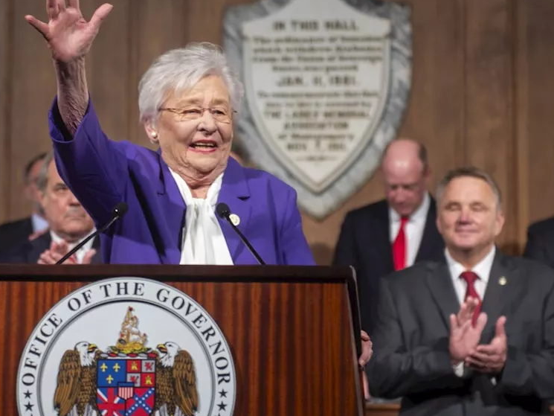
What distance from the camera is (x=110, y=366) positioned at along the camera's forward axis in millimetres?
3738

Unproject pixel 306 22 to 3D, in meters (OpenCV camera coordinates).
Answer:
(0.16, -1.01, 12.26)

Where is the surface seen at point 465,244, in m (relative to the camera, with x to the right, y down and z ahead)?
(0.67, 0.13, 8.02)

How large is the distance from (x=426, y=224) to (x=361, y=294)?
1.76 ft

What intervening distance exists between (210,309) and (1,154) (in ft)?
28.3

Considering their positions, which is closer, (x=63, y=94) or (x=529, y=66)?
(x=63, y=94)

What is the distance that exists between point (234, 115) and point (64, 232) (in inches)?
143

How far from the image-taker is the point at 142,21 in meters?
12.4

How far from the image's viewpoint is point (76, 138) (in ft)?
15.5

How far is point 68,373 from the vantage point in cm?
372

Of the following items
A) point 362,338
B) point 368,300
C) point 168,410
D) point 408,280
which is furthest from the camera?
point 368,300

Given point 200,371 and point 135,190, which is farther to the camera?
point 135,190

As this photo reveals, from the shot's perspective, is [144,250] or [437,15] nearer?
[144,250]

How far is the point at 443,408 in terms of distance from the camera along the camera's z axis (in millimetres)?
7535

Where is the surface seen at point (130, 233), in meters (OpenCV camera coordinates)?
(-0.33, 0.06, 5.01)

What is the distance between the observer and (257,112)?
12225 millimetres

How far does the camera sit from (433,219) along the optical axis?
10.4 metres

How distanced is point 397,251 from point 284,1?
7.95 feet

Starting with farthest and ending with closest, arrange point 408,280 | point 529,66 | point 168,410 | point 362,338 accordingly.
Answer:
1. point 529,66
2. point 408,280
3. point 362,338
4. point 168,410

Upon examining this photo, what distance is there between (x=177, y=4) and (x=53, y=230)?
11.2ft

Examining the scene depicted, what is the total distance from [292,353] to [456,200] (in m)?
4.39

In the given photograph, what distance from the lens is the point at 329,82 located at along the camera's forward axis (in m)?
12.2

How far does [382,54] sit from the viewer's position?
12.2 m
